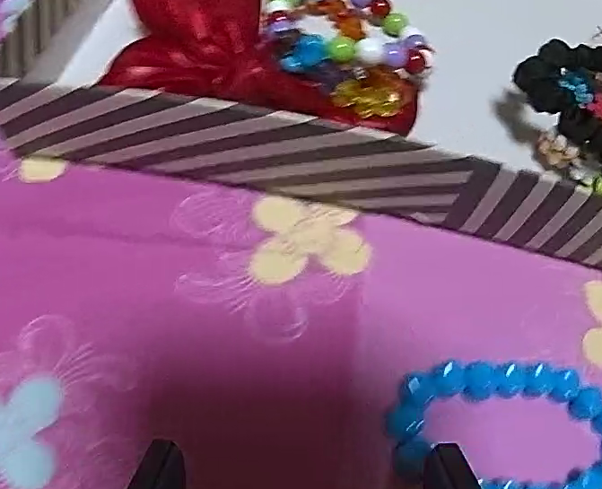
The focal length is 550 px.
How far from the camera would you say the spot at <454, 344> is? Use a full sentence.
The distance from the camera to the spot at <454, 344> is 152 mm.

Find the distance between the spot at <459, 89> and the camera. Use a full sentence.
Relative to the camera, the spot at <459, 89> sits at a depth of 204 mm.

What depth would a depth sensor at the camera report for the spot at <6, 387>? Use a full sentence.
The spot at <6, 387> is at a depth of 134 mm.

